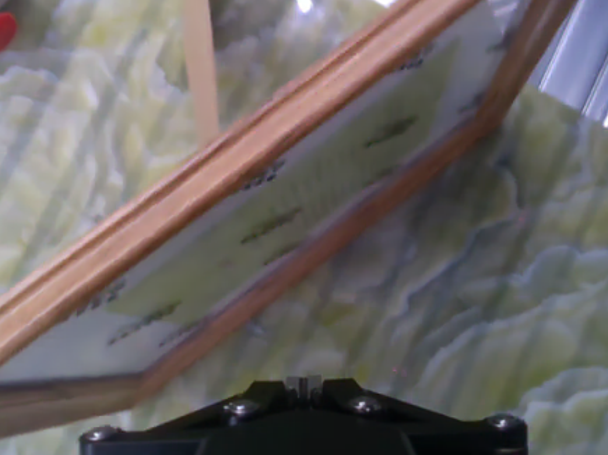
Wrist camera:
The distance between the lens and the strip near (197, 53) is 14.9 inches.
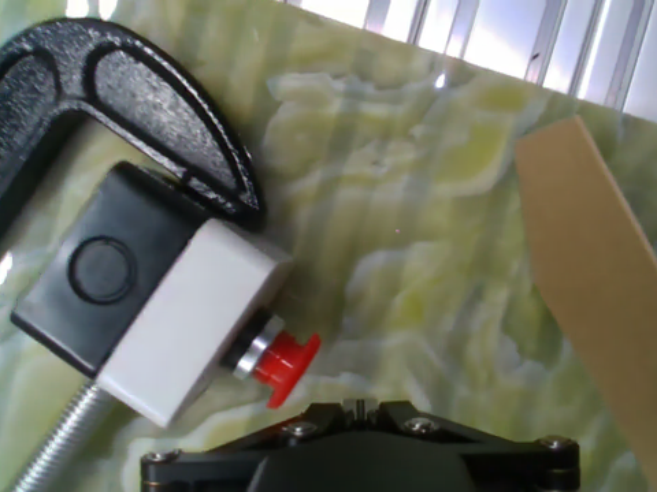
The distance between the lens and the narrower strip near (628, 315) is 8.8 inches.
